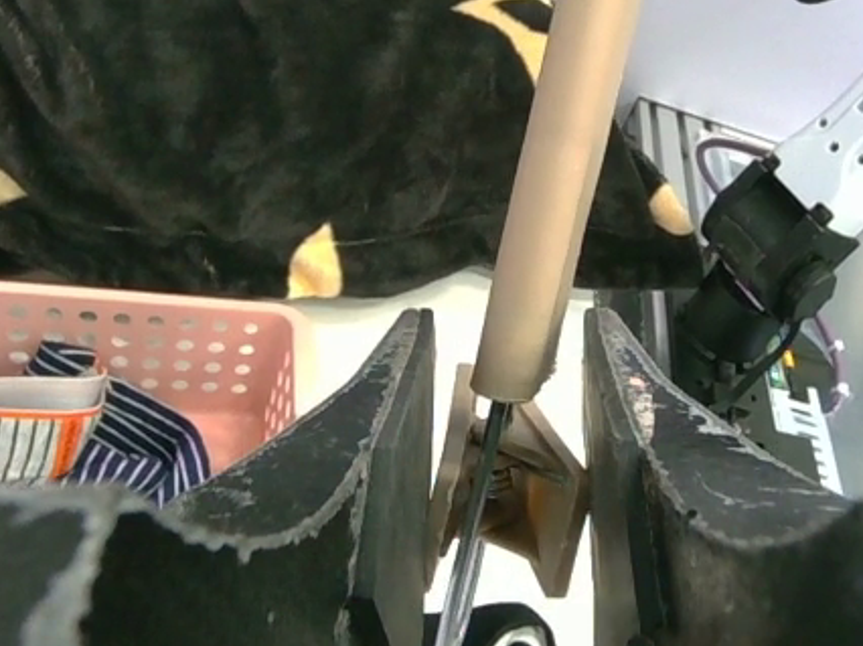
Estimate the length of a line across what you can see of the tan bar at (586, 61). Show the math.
Actual size ≈ 1.2 cm
Edge pixels: (547, 52), (621, 70)
Size in the image = √((621 − 547)² + (70 − 52)²) = 76 px
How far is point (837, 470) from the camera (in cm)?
59.3
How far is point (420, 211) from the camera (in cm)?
53.4
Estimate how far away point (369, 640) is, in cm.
7.1
